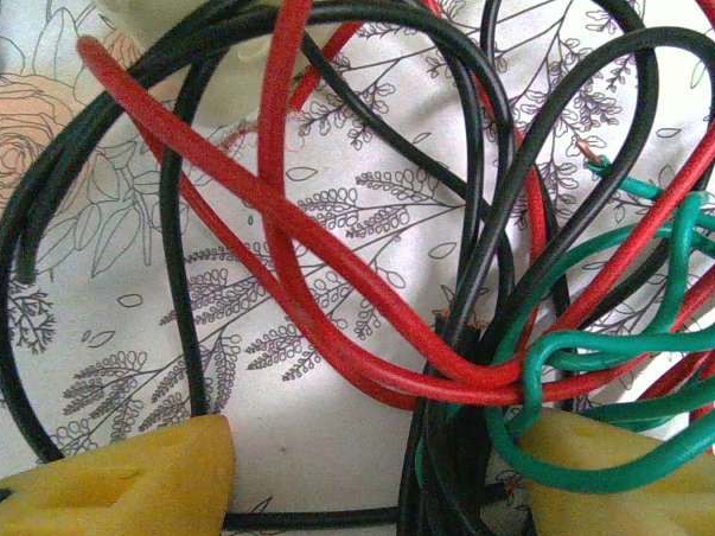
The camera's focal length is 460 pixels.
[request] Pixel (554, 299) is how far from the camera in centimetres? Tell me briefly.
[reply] Estimated at 9.8 cm.
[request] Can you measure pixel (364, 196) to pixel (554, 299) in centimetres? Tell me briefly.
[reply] About 4.7 cm.
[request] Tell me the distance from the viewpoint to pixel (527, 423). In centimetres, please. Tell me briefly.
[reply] Depth: 7.5 cm.
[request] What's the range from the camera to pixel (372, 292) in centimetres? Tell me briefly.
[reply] 6.3 cm.
